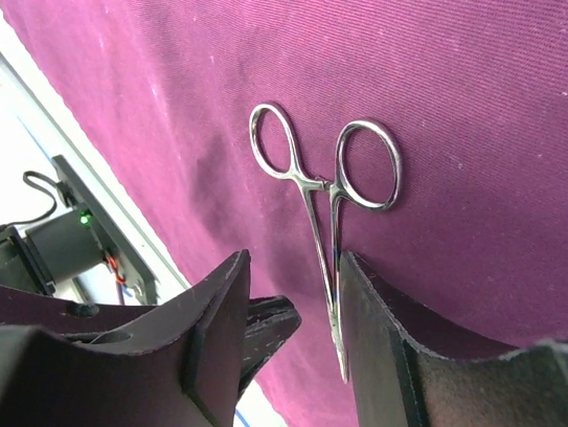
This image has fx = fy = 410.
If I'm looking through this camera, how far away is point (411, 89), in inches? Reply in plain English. The range from the camera to point (411, 89) is 3.9 inches.
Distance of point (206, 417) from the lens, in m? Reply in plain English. The distance between the lens and point (206, 417) is 0.081 meters.
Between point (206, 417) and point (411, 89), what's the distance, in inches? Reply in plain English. The 3D distance between point (206, 417) and point (411, 89) comes to 3.4 inches.
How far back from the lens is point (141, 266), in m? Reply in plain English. In this image, the depth of point (141, 266) is roughly 0.390 meters.
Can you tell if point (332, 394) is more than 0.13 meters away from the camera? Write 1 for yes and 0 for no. 1
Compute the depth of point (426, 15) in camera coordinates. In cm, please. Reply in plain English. Point (426, 15) appears at a camera distance of 8.8 centimeters.
